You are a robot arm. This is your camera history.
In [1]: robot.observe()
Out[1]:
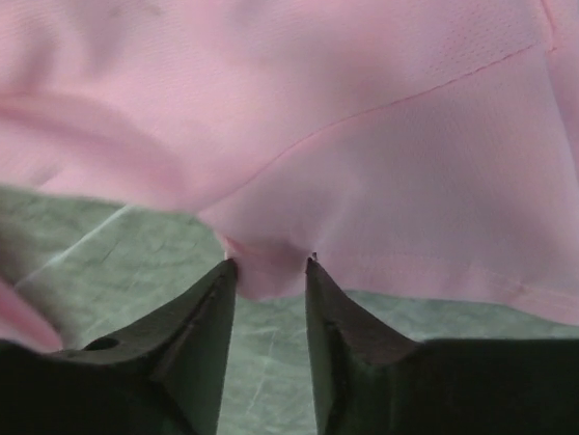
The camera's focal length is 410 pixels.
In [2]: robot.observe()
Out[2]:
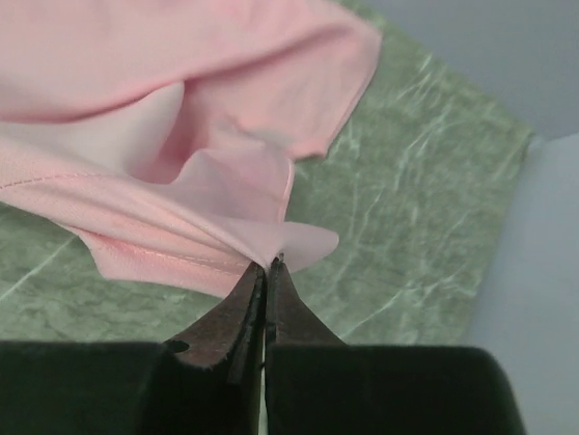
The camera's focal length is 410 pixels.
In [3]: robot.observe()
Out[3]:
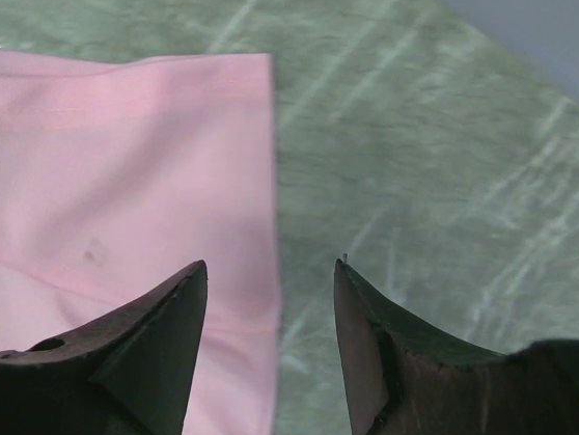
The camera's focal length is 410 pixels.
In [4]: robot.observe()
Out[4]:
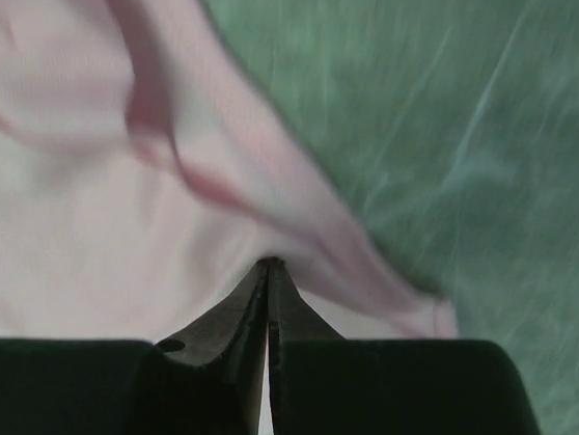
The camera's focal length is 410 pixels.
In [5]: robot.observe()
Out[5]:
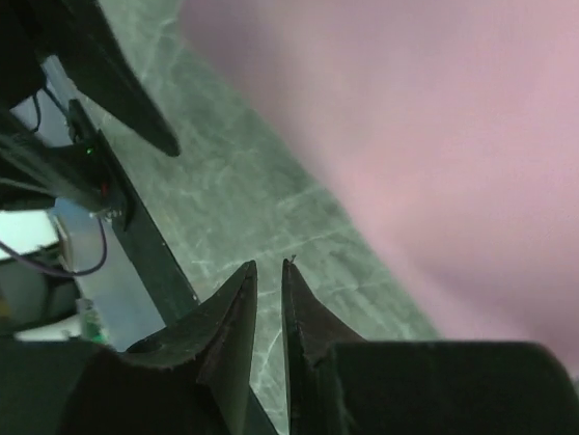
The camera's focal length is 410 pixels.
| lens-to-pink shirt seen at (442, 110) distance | 18 cm. |
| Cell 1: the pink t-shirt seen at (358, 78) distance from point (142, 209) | 9 cm. |
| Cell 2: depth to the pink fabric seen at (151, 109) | 31 cm. |
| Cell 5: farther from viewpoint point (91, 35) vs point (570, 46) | Point (91, 35). |
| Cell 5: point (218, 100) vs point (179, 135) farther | Point (179, 135). |
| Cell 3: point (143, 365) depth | 8 cm. |
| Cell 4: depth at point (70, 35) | 11 cm. |
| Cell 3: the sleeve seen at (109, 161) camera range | 17 cm. |
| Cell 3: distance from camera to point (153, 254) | 18 cm. |
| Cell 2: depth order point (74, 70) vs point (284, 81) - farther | Point (284, 81). |
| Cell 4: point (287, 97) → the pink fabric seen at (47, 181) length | 9 cm. |
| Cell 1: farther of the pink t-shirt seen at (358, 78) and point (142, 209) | Point (142, 209). |
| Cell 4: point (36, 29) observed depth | 11 cm. |
